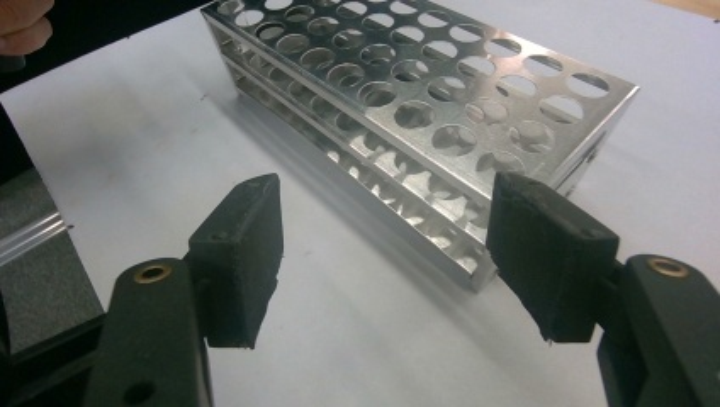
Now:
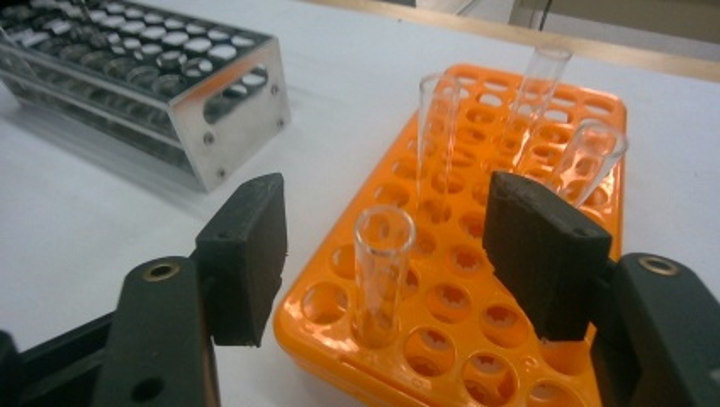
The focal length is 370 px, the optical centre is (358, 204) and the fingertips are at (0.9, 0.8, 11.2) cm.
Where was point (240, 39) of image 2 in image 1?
[585, 86]
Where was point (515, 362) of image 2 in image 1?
out of view
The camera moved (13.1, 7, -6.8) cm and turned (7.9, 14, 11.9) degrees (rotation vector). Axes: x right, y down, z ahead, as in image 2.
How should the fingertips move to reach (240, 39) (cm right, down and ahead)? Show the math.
Match in image 1: (585, 86)
Lens distortion: small
With the camera's turn undone = (585, 86) rotated by (-7.9, -14, -11.9) degrees = (450, 119)
Shift in x = 450 − 240 = 210 px
Pixels from centre = 450 − 358 = 92 px
Depth = (focal length × move right − pixels from centre × move ahead) ÷ shift = (370 × 13.1 − 92 × (-6.8)) ÷ 210 = (4847 − (-625.6)) ÷ 210 = 5472.6 ÷ 210 = 26.1 cm
Right of the camera = (x − centre x) × depth ÷ focal length = (240 − 358) × 26.1 ÷ 370 = -8.3 cm
Down from the camera = (y − centre y) × depth ÷ focal length = (39 − 204) × 26.1 ÷ 370 = -11.6 cm
Offset = (right, down, depth) − fingertips = (-8.3, -11.6, 26.1) − (0.9, 0.8, 11.2) = (-9.2, -12.4, 14.9) cm
Between the fingers? no
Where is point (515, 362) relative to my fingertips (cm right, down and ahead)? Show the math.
Match in image 1: out of view, so can't triangulate
Estimated depth ≈ 13.1 cm
Right of the camera = (x − centre x) × depth ÷ focal length = (515 − 358) × 13.1 ÷ 370 = 5.6 cm
Down from the camera = (y − centre y) × depth ÷ focal length = (362 − 204) × 13.1 ÷ 370 = 5.6 cm
Offset = (right, down, depth) − fingertips = (5.6, 5.6, 13.1) − (0.9, 0.8, 11.2) = (4.7, 4.8, 1.9) cm
Between the fingers? no
